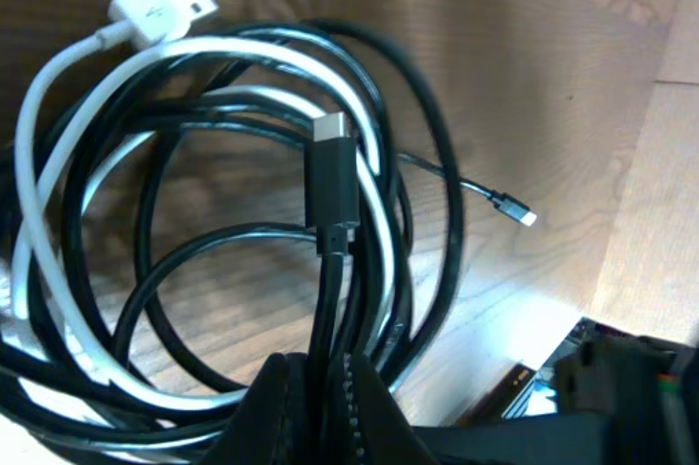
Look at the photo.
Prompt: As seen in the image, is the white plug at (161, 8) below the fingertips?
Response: nope

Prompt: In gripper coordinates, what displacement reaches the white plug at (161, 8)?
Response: left by 1.6 in, up by 2.8 in, forward by 2.3 in

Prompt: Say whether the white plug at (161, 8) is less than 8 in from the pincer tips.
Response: yep

